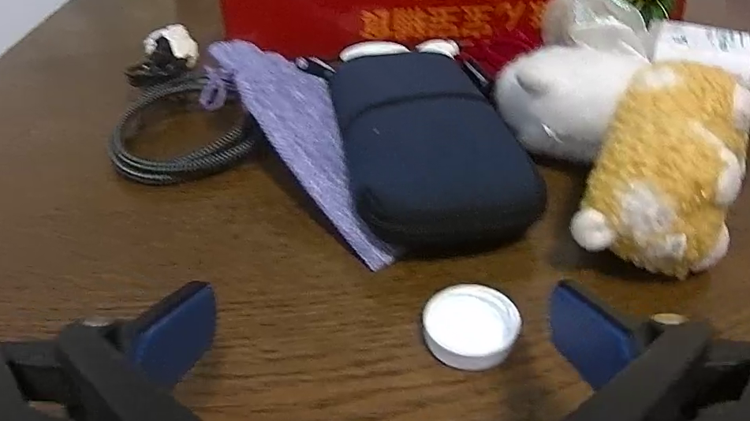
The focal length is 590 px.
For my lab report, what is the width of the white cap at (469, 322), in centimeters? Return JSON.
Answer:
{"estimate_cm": 3.1}
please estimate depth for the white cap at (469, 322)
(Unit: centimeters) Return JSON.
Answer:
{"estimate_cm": 18.1}
